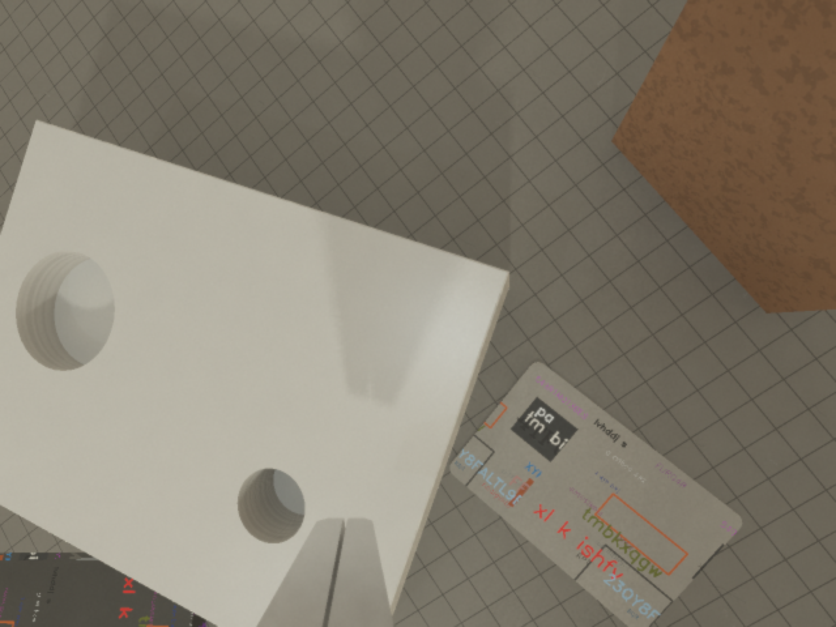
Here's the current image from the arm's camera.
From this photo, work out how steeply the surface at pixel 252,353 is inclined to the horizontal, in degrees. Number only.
0
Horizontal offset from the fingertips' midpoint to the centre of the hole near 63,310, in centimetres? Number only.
12.4
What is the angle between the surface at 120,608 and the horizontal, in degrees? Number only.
18
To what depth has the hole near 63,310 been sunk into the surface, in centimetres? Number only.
1.4
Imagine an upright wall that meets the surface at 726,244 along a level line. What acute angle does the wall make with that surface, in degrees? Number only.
0
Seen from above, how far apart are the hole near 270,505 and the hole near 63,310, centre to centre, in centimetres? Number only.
9.8
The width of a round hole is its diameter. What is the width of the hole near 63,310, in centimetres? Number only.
4.1
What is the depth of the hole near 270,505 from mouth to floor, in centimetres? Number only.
2.2
